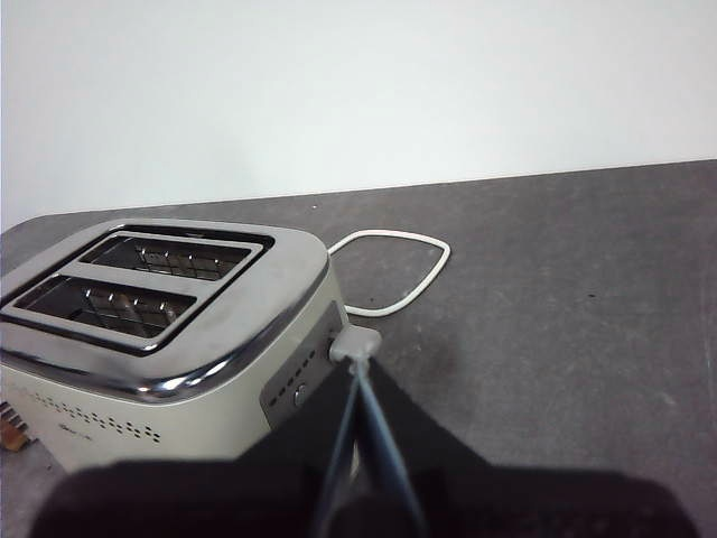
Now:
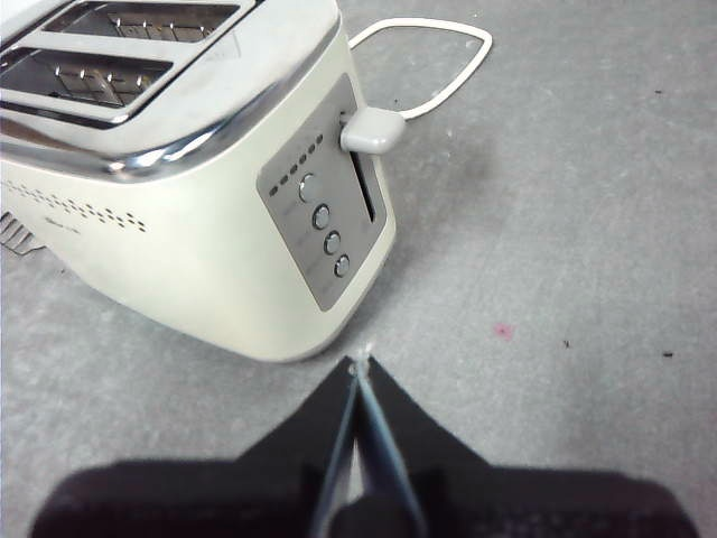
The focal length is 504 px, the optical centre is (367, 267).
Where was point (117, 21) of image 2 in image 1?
[141, 250]
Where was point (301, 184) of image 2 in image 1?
[296, 393]
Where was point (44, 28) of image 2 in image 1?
[80, 259]
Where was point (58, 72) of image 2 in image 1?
[89, 294]
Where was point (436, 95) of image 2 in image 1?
[407, 295]
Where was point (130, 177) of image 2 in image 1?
[154, 398]
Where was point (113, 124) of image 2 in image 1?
[143, 352]
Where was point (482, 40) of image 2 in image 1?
[442, 249]
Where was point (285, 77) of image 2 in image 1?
[287, 312]
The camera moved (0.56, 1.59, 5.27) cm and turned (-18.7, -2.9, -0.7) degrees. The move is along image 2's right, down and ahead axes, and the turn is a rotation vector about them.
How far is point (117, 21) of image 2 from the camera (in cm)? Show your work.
Same point in image 1: (141, 250)
Lens distortion: small
Corrected for the turn = (141, 250) rotated by (18.7, 2.9, 0.7) degrees = (158, 77)
Shift in y = 77 - 21 = 56 px
Pixels from centre = 77 - 267 = -190 px
Depth = (focal length · move down - pixels from centre · move ahead) / shift = (504 · 1.59 - (-190) · 5.27) / 56 = (801.36 - (-1001.3)) / 56 = 1802.66 / 56 = 32.2 cm
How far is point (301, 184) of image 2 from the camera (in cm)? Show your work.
Same point in image 1: (296, 393)
Lens distortion: small
Corrected for the turn = (296, 393) rotated by (18.7, 2.9, 0.7) degrees = (323, 225)
Shift in y = 225 - 184 = 41 px
Pixels from centre = 225 - 267 = -42 px
Depth = (focal length · move down - pixels from centre · move ahead) / shift = (504 · 1.59 - (-42) · 5.27) / 41 = (801.36 - (-221.34)) / 41 = 1022.7 / 41 = 24.9 cm
